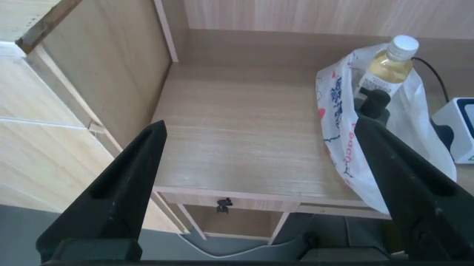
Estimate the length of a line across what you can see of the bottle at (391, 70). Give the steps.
Real span ≈ 5.8 cm
Endpoints: (372, 59), (405, 79)
Span in the image = √((405 − 372)² + (79 − 59)²) = 39 px
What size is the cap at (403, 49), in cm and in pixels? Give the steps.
Real span ≈ 3.7 cm
Endpoints: (403, 35), (403, 60)
Span in the image = 60 − 35 = 25 px
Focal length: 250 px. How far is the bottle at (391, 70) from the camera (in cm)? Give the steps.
Depth = focal length × real span ÷ span in the image = 250 × 5.8 ÷ 39 = 37.2 cm
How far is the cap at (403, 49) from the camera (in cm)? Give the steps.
Depth = focal length × real span ÷ span in the image = 250 × 3.7 ÷ 25 = 37.0 cm
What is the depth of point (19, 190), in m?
0.749
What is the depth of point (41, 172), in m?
0.570
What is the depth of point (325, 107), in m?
0.471
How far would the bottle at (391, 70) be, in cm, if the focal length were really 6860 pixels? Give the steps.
Depth = focal length × real span ÷ span in the image = 6860 × 5.8 ÷ 39 = 1020.2 cm
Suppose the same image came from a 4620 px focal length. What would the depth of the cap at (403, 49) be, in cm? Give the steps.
Depth = focal length × real span ÷ span in the image = 4620 × 3.7 ÷ 25 = 683.8 cm
